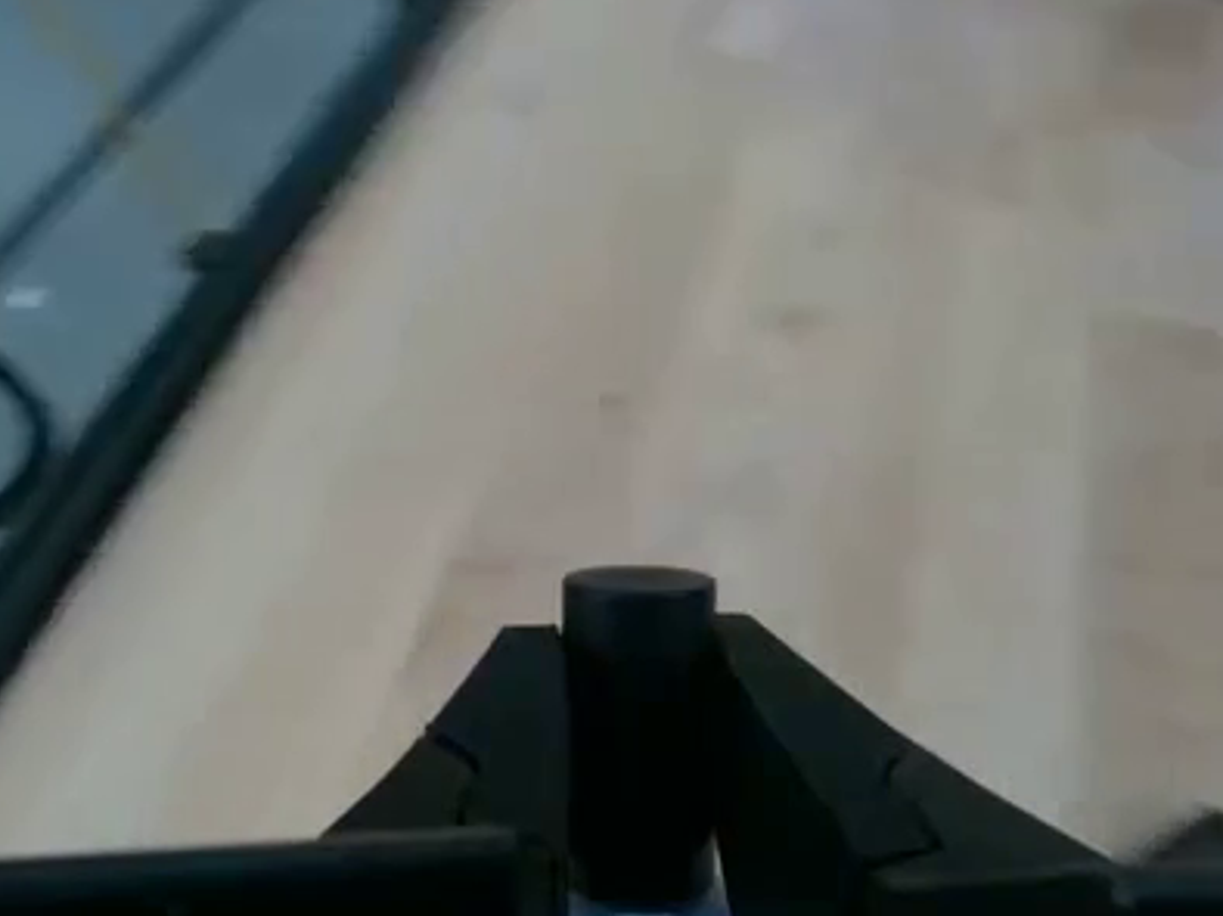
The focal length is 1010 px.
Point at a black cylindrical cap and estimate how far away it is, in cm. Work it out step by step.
Position in the image: (634, 607)
Edges: (639, 569), (639, 905)
Size in the image = 905 - 569 = 336 px
Physical size ~ 3.0 cm
Depth = focal length * physical size / size in the image = 1010 * 3.0 / 336 = 9.0 cm
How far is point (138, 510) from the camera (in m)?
0.34
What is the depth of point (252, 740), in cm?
28.6
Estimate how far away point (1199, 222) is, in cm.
38.4
